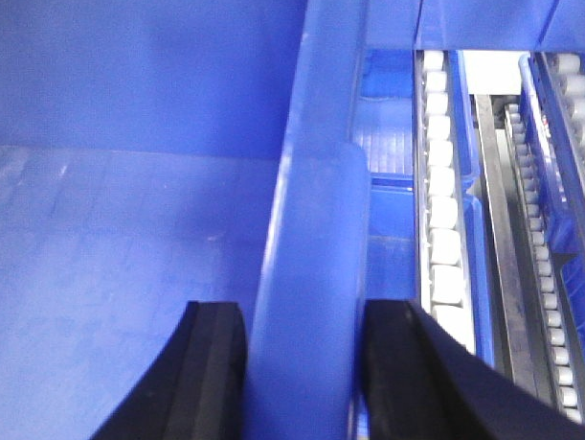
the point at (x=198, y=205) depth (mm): 309
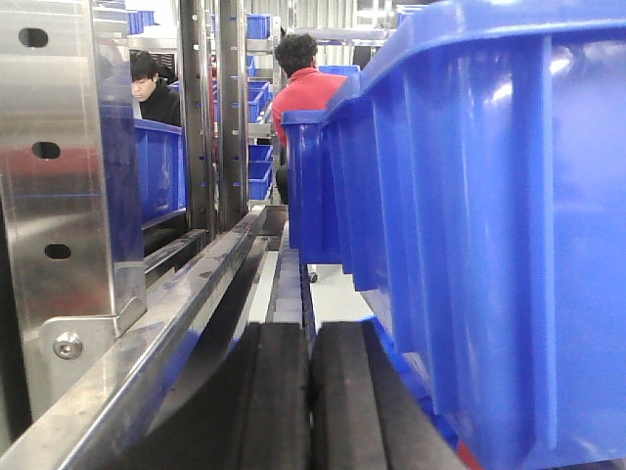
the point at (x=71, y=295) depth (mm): 252
